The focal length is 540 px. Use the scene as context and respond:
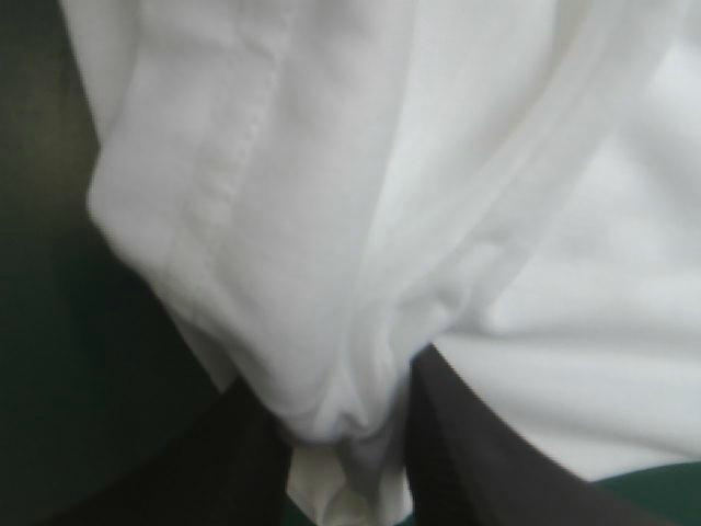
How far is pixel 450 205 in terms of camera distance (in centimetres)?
11.0

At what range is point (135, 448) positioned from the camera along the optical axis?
0.398 ft

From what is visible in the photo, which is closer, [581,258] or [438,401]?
[438,401]

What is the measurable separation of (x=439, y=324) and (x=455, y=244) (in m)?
0.018

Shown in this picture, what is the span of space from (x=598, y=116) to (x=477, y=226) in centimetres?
3.3

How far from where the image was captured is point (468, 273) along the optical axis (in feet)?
0.376

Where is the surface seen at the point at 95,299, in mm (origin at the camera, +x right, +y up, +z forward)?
(-49, -13, 107)

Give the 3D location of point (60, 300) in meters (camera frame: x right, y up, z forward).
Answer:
(-0.056, -0.013, 0.107)

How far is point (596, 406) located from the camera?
5.27 inches

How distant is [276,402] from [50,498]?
2.77 inches

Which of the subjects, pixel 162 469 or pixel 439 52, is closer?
pixel 162 469

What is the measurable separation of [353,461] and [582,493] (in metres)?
0.058

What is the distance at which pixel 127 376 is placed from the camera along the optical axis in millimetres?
114

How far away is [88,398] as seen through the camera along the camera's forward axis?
0.377ft

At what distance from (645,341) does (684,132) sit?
2.04 inches

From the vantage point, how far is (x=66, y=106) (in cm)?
9.4

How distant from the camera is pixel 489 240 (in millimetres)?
114

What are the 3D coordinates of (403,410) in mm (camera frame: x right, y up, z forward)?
(12, -36, 111)

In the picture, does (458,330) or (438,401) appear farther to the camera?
(458,330)

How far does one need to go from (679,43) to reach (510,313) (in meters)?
0.064

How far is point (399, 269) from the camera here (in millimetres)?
107
